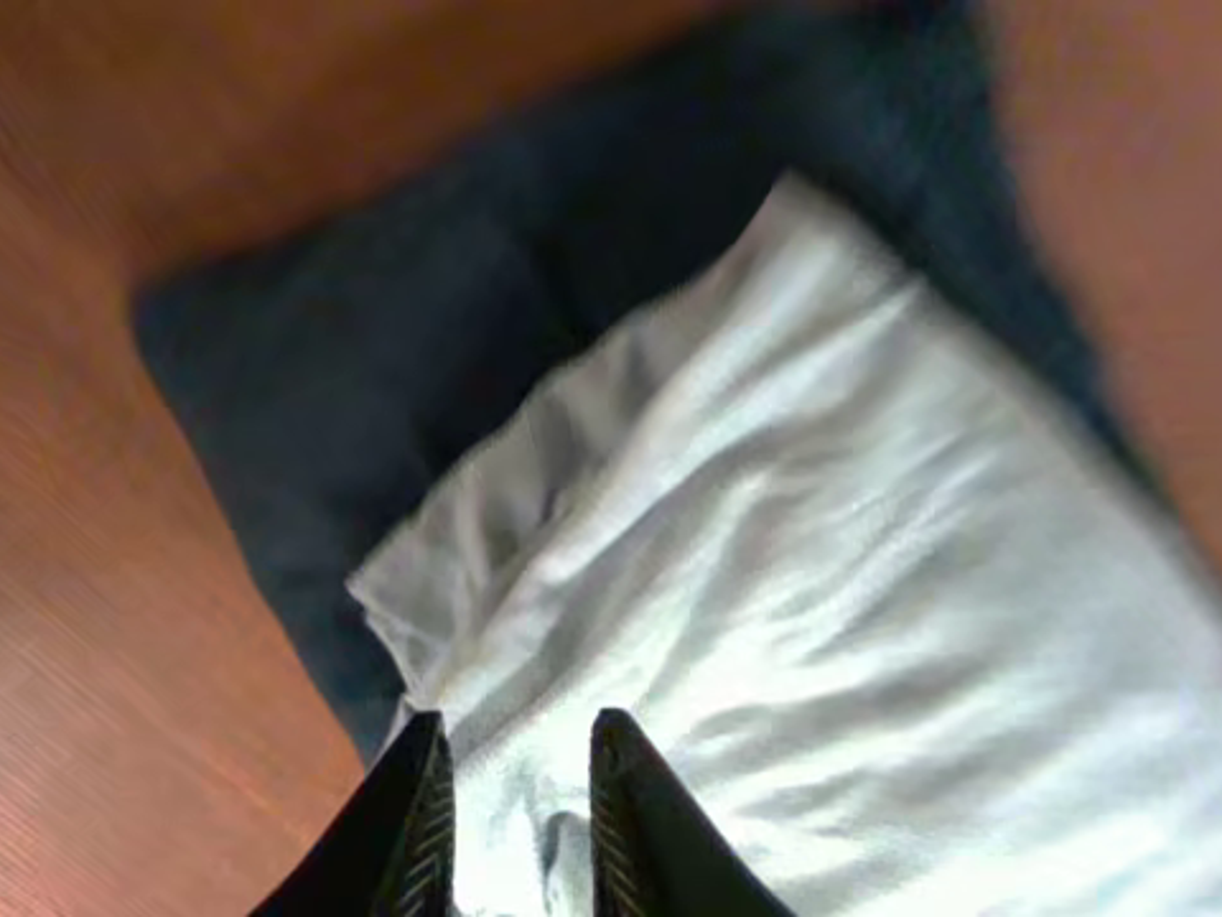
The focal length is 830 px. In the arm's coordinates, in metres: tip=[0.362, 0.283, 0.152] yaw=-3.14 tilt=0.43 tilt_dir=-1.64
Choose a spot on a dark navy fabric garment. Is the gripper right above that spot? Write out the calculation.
Dark navy fabric garment: pixel (350, 347)
Going straight down, the gripper lands at: (510, 553)
Gap right in the picture ≈ -0.045 m
Gap up in the picture ≈ 0.060 m
Picture right, in the arm's axes = (cos(yaw), sin(yaw)) = (cos(-3.14), sin(-3.14)) = (-1.000, -0.002)
Picture up, in the arm's axes = (-sin(yaw), cos(yaw)) = (0.002, -1.000)
Move = gap right * picture right + gap up * picture up = -0.045 * (-1.000, -0.002) + 0.060 * (0.002, -1.000) = (0.045, -0.060) m
Goal = tip + move = (0.362, 0.283) + (0.045, -0.060) = (0.407, 0.223) m
Length of the move = sqrt(0.045^2 + (-0.060)^2) = 0.075 m
Lined up (within 0.02 m)? 0.075 >= 0.02, so no
